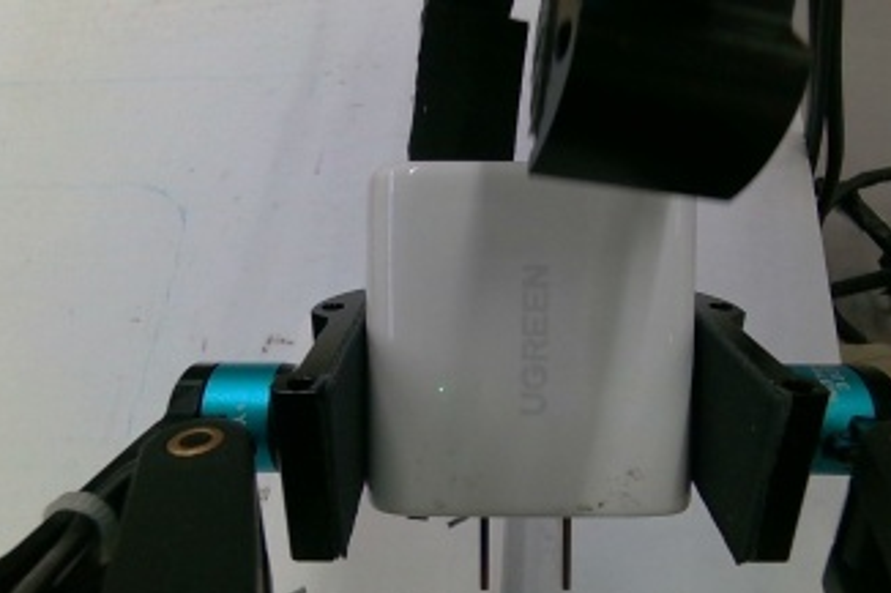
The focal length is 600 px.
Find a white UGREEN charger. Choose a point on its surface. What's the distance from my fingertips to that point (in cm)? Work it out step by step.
Where the fingertips would meet: pixel (520, 338), depth ~ 11.2 cm
White UGREEN charger: pixel (528, 288), depth ~ 7.3 cm
Forward = object depth - fingertip depth = 7.3 - 11.2 = -3.9 cm
Right of the fingertips ~ -0.2 cm
Down from the fingertips ~ -0.7 cm
Distance = sqrt(forward**2 + right**2 + down**2) = sqrt((-3.9)**2 + (-0.2)**2 + (-0.7)**2) = 4.0 cm
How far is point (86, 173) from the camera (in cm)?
31.4
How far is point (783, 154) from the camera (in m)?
0.281
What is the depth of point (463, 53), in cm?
12.5
